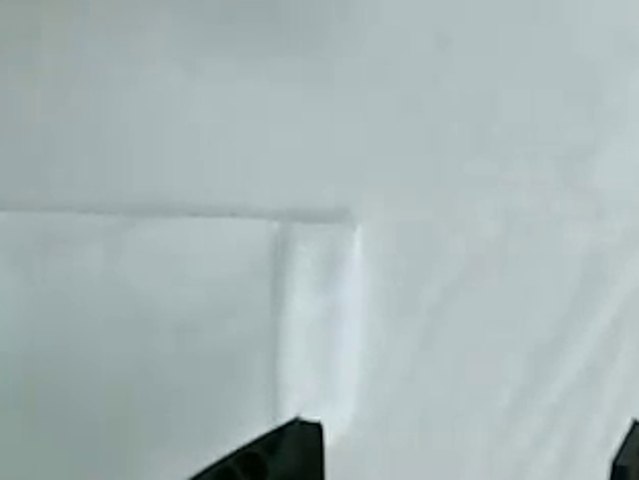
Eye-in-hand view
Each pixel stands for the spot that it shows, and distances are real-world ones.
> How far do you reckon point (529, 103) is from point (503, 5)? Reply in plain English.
Just about 2.0cm.
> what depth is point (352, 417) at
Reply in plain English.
Somewhere near 21.4cm.
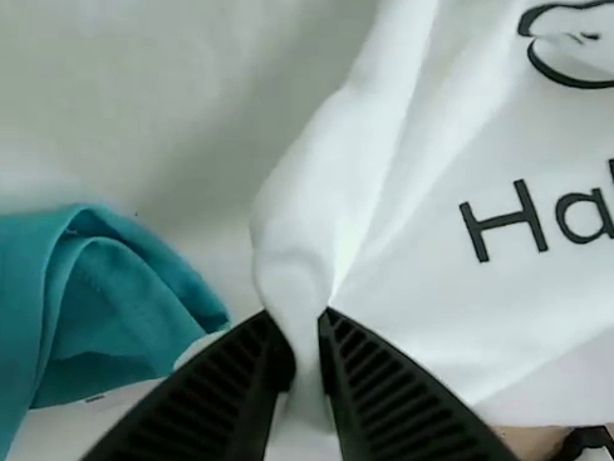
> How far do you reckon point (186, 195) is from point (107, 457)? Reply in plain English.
Just about 9.3cm.
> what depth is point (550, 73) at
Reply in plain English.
Somewhere near 15.2cm.
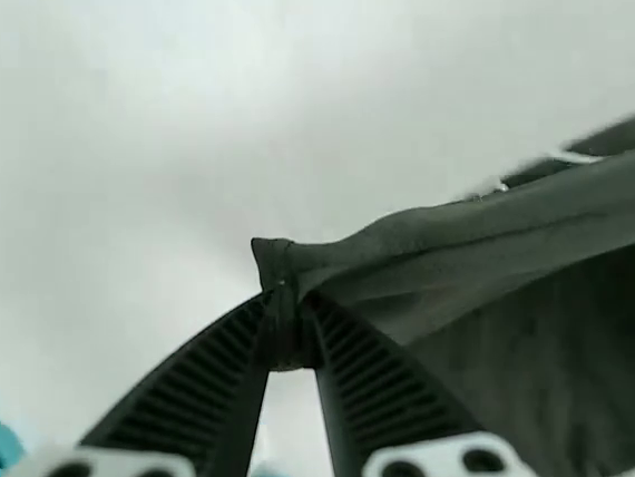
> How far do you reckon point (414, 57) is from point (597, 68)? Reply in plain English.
Just about 8.9cm.
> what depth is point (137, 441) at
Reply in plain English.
Somewhere near 8.2cm.
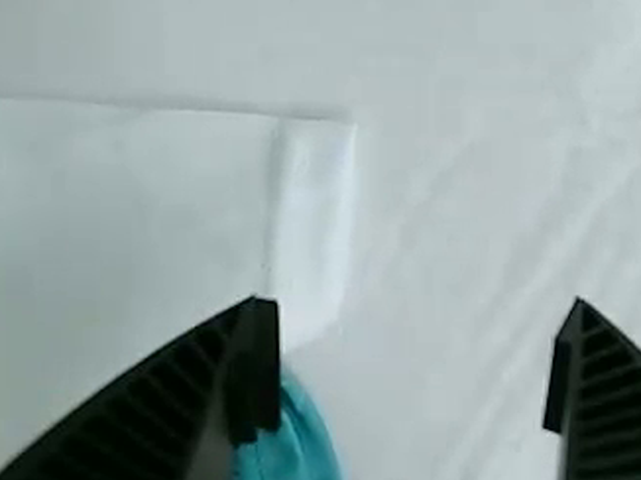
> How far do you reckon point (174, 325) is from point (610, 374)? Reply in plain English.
Just about 13.0cm.
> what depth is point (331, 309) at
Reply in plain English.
Somewhere near 21.8cm.
